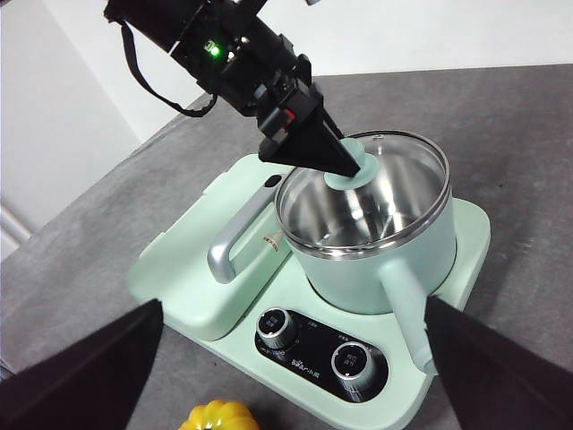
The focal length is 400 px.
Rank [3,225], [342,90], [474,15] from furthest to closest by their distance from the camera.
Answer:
[3,225] → [342,90] → [474,15]

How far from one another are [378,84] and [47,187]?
126.3 cm

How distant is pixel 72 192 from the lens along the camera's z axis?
60.26 inches

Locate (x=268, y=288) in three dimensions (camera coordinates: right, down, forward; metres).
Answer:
(-0.028, 0.081, 0.435)

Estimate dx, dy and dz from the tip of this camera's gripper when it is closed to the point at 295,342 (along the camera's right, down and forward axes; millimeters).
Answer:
(0, 89, 250)

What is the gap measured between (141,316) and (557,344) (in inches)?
14.66

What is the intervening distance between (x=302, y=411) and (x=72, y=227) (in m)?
0.633

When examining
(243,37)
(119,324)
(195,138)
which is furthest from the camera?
(195,138)

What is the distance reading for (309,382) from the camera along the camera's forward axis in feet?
1.126

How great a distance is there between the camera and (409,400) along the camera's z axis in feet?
1.003

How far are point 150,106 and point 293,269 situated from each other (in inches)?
44.71

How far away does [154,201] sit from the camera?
77.1cm

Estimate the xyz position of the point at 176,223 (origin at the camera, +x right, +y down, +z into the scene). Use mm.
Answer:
(-154, 13, 530)

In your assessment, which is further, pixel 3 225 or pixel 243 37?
pixel 3 225

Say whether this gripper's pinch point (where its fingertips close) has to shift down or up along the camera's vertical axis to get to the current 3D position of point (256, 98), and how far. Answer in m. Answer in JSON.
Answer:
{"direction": "up", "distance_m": 0.117}

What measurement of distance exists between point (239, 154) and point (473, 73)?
0.447 metres

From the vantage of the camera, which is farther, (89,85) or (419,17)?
(89,85)

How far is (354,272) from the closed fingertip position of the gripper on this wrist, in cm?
21.1

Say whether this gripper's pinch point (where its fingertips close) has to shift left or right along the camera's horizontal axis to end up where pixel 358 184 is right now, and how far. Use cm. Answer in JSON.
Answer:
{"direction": "right", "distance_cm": 5.4}

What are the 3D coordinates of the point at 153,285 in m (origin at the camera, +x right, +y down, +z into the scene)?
(-0.157, 0.080, 0.455)

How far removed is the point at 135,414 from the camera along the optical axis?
442 mm

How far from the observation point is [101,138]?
1.525 meters

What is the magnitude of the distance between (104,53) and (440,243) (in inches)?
52.56

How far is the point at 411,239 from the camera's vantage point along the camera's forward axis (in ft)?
1.022

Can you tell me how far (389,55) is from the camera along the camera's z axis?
81.4cm

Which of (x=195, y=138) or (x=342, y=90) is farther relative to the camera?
(x=195, y=138)

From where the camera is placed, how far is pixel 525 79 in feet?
2.117
